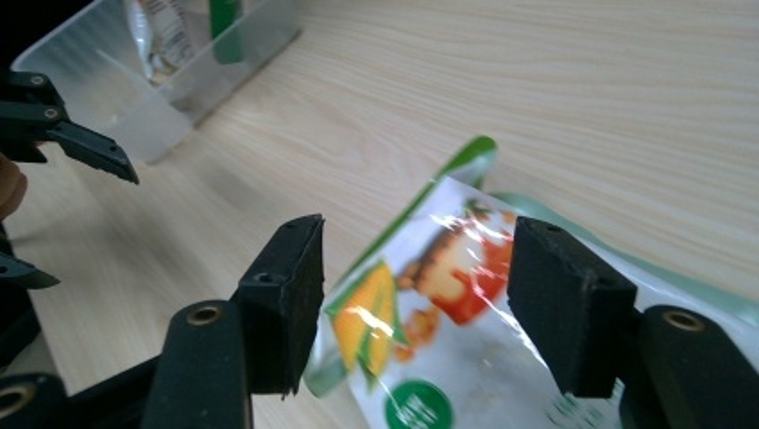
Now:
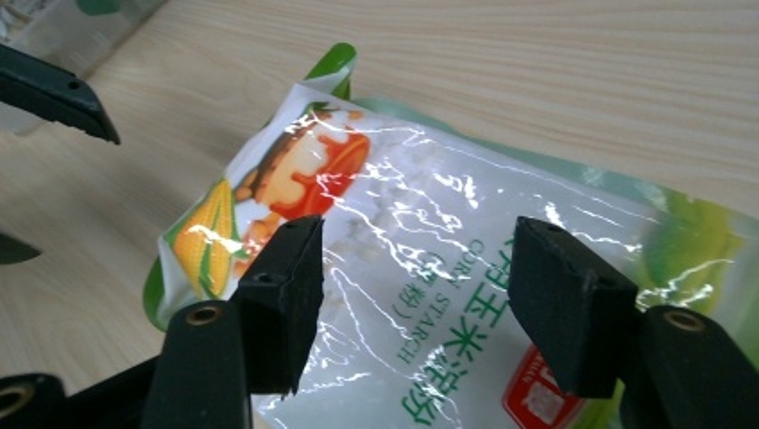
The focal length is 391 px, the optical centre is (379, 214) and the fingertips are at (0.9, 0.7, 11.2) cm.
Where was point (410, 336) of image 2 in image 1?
out of view
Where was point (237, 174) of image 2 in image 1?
[397, 261]
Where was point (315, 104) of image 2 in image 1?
[468, 201]
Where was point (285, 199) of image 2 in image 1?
[445, 294]
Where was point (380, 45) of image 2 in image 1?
[499, 125]
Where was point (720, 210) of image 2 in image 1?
out of view
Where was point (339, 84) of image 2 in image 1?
[478, 175]
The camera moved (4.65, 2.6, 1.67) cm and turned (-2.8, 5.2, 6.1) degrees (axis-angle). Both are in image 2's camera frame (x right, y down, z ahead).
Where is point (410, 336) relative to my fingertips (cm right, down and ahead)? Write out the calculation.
In image 1: out of view, so can't triangulate
Depth: about 12.1 cm
Right of the camera = (x - centre x) * depth / focal length = (410 - 379) * 12.1 / 391 = 1.0 cm
Down from the camera = (y - centre y) * depth / focal length = (336 - 214) * 12.1 / 391 = 3.8 cm
From the fingertips = (right, down, depth) - fingertips = (1.0, 3.8, 12.1) - (0.9, 0.7, 11.2) = (0.1, 3.1, 0.9) cm
Would the fingertips close on that exact spot? no
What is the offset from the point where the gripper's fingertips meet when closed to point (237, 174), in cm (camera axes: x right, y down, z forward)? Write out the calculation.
In image 1: (397, 261)
Lens distortion: small
Without the rotation = (397, 261) rotated by (2.8, -5.2, -6.1) degrees = (365, 241)
Disparity in x = 365 - 237 = 128 px
Pixels from centre = 365 - 379 = -14 px
Depth = (focal length * move right - pixels from centre * move ahead) / disparity = (391 * 4.65 - (-14) * 1.67) / 128 = (1818.15 - (-23.38)) / 128 = 1841.53 / 128 = 14.4 cm
Right of the camera = (x - centre x) * depth / focal length = (237 - 379) * 14.4 / 391 = -5.2 cm
Down from the camera = (y - centre y) * depth / focal length = (174 - 214) * 14.4 / 391 = -1.5 cm
From the fingertips = (right, down, depth) - fingertips = (-5.2, -1.5, 14.4) - (0.9, 0.7, 11.2) = (-6.1, -2.2, 3.2) cm
Would the fingertips close on that exact spot? no
